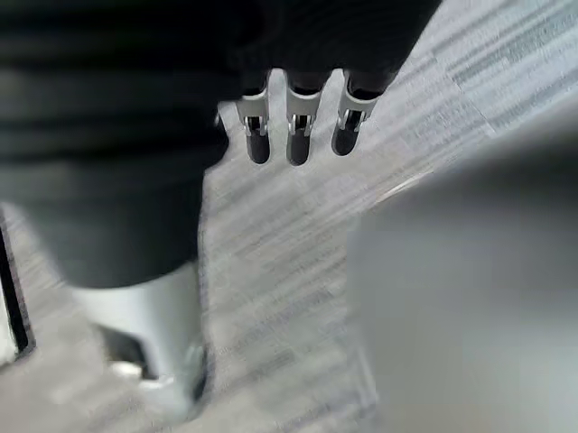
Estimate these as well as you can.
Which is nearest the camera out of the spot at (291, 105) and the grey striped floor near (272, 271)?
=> the spot at (291, 105)
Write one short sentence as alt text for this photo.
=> A black and silver robotic hand hangs over a grey striped floor, with a blurry grey shape at the right.
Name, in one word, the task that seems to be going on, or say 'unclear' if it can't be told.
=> Unclear
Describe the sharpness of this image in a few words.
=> Blurry, especially the nearest objects
